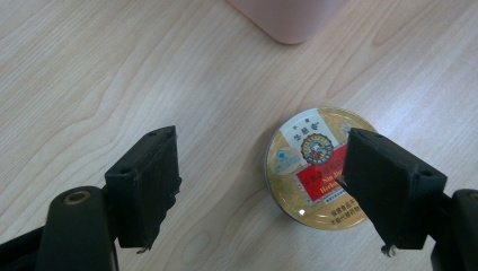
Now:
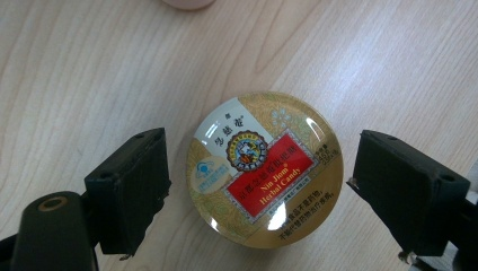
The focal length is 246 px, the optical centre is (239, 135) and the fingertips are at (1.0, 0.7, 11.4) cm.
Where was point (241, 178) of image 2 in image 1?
[308, 169]
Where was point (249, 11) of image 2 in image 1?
[329, 53]
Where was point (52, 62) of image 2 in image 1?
[178, 62]
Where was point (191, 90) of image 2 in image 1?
[274, 100]
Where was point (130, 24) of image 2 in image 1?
[239, 46]
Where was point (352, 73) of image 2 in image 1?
[404, 112]
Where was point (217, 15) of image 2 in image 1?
[304, 51]
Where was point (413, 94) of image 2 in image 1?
[454, 137]
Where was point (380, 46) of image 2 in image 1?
[429, 96]
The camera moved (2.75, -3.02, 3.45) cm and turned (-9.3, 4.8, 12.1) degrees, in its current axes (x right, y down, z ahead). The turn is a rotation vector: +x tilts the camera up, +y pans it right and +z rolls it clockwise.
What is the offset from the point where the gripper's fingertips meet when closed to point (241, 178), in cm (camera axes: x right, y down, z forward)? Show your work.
Match in image 1: (308, 169)
Lens distortion: small
With the camera's turn undone = (308, 169) rotated by (9.3, -4.8, -12.1) degrees = (287, 116)
Shift in y = 116 - 178 = -62 px
Pixels from centre = 116 - 135 = -19 px
Depth = (focal length * move down - pixels from centre * move ahead) / shift = (246 * (-3.02) - (-19) * 3.45) / (-62) = (-742.92 - (-65.55)) / (-62) = -677.37 / (-62) = 10.9 cm
Right of the camera = (x - centre x) * depth / focal length = (241 - 239) * 10.9 / 246 = 0.1 cm
Down from the camera = (y - centre y) * depth / focal length = (178 - 135) * 10.9 / 246 = 1.9 cm
Offset = (right, down, depth) - fingertips = (0.1, 1.9, 10.9) - (1.0, 0.7, 11.4) = (-0.9, 1.2, -0.5) cm
Between the fingers? yes
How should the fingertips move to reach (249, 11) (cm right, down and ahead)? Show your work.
Match in image 1: (329, 53)
Lens distortion: small
With the camera's turn undone = (329, 53) rotated by (9.3, -4.8, -12.1) degrees = (288, -8)
Shift in x = 288 - 249 = 39 px
Pixels from centre = 288 - 239 = 49 px
Depth = (focal length * move right - pixels from centre * move ahead) / shift = (246 * 2.75 - 49 * 3.45) / 39 = (676.5 - 169.05) / 39 = 507.45 / 39 = 13.0 cm
Right of the camera = (x - centre x) * depth / focal length = (249 - 239) * 13.0 / 246 = 0.5 cm
Down from the camera = (y - centre y) * depth / focal length = (11 - 135) * 13.0 / 246 = -6.6 cm
Offset = (right, down, depth) - fingertips = (0.5, -6.6, 13.0) - (1.0, 0.7, 11.4) = (-0.5, -7.3, 1.6) cm
Between the fingers? no
